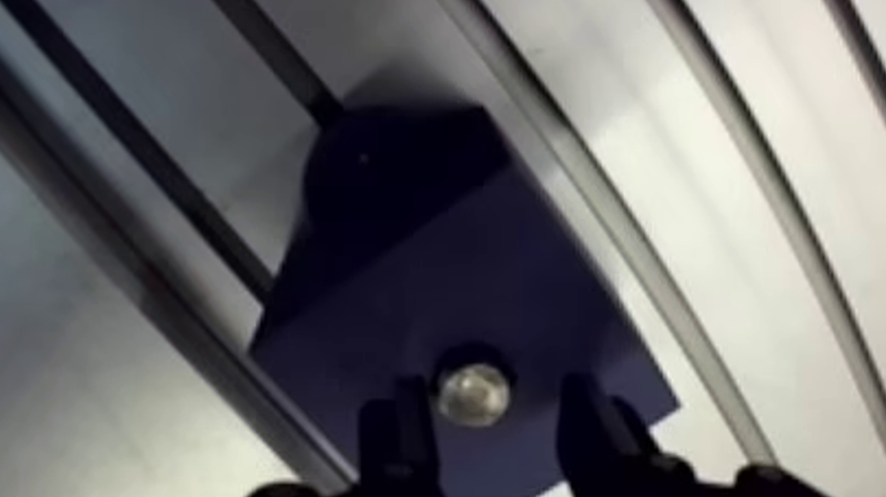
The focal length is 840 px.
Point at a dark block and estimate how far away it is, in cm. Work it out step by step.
Position in the image: (436, 263)
Opposite edges: (301, 406), (563, 226)
Span in pixels = √((563 − 301)² + (406 − 226)²) = 318 px
Physical span ≈ 7.1 cm
Depth = focal length × physical span ÷ span in pixels = 840 × 7.1 ÷ 318 = 18.8 cm
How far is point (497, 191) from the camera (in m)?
0.171
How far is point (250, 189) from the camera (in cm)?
24.7
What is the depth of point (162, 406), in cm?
26.7
